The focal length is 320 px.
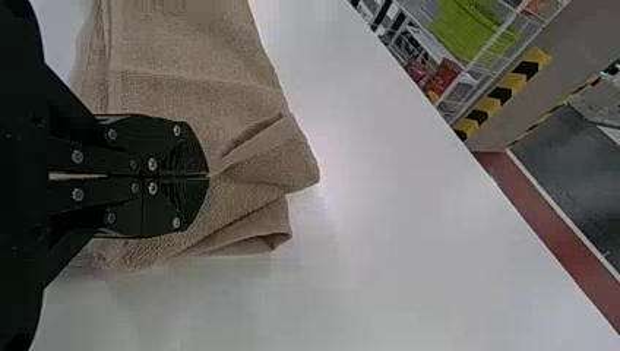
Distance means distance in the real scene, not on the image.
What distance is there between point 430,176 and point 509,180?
8.113 feet

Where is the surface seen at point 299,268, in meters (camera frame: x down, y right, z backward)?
(0.075, -0.013, -0.252)

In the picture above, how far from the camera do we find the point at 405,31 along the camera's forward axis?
2206 mm

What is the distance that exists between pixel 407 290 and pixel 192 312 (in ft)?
0.596

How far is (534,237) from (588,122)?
6058mm

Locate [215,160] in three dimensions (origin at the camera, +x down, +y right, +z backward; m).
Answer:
(-0.011, -0.078, -0.249)

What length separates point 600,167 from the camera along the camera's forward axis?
363.2 cm

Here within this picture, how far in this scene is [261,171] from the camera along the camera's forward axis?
0.251 metres

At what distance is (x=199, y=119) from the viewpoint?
0.904 ft

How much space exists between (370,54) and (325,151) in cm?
33.4

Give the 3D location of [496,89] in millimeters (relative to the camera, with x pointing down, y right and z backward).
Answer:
(-525, 1131, -1963)

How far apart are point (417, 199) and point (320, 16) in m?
0.439

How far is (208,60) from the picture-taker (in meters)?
0.333

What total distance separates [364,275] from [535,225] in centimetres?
248.8

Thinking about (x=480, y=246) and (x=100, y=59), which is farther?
(x=480, y=246)

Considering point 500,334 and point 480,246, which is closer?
point 500,334

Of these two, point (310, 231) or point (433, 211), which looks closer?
point (310, 231)

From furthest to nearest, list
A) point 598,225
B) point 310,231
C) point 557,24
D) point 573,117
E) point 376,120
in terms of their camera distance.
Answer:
point 573,117 → point 598,225 → point 557,24 → point 376,120 → point 310,231

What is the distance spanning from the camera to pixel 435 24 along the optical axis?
157.7cm

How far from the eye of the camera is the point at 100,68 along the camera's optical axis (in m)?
0.278

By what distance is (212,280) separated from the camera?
8.56 inches

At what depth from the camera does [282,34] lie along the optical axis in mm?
505

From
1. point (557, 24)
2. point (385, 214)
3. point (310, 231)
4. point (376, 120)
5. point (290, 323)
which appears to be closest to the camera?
point (290, 323)
